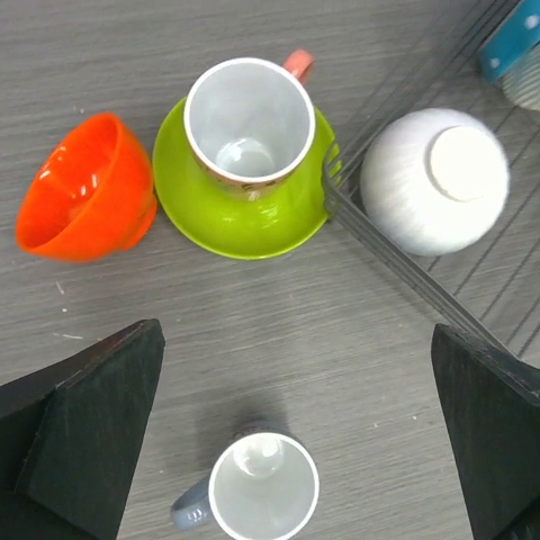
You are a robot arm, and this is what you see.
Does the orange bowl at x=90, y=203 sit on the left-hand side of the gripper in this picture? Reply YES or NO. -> YES
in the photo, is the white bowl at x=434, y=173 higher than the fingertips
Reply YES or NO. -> YES.
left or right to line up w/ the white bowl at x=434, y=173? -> Looks like right.
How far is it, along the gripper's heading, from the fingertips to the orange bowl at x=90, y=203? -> About 13.8 cm.
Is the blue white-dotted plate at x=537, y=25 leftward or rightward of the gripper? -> It's right for the blue white-dotted plate at x=537, y=25.
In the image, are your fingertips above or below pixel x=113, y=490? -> The fingertips appear above pixel x=113, y=490 in the image.
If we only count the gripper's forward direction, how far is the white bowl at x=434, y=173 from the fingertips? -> Estimated 18.8 cm.
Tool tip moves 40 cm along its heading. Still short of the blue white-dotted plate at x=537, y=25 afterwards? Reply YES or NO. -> NO
